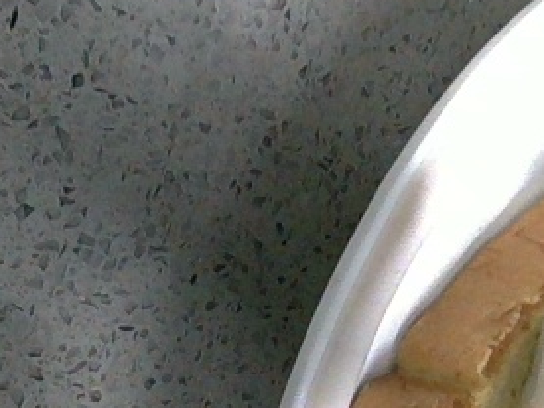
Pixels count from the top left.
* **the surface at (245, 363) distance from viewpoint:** 14.7 centimetres.
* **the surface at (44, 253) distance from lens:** 11.8 centimetres.
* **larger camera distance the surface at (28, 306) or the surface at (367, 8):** The surface at (367, 8).
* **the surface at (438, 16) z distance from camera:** 16.3 centimetres.
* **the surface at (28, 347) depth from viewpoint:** 11.9 centimetres.
